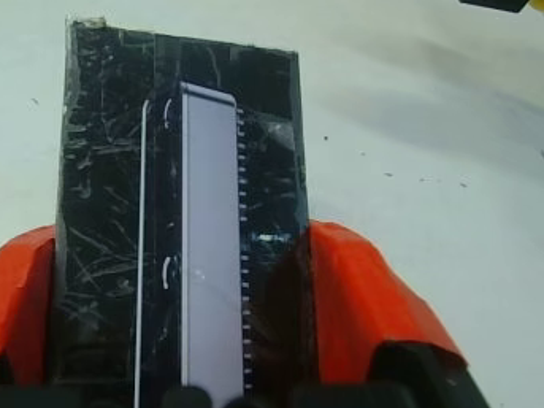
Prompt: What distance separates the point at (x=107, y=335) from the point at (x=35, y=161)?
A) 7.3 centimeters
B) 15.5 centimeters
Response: B)

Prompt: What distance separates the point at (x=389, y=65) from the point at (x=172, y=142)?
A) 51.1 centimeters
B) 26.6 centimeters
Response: B)

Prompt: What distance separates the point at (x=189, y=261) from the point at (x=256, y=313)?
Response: 2.0 centimeters.

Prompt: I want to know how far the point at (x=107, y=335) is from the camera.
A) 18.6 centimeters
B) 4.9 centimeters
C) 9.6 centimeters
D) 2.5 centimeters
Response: C)

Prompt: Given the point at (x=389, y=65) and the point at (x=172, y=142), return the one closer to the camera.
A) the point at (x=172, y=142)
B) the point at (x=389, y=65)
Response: A)

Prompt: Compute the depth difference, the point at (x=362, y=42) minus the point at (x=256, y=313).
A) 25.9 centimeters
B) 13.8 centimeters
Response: A)

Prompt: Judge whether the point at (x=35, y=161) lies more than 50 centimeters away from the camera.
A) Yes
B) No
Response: B)

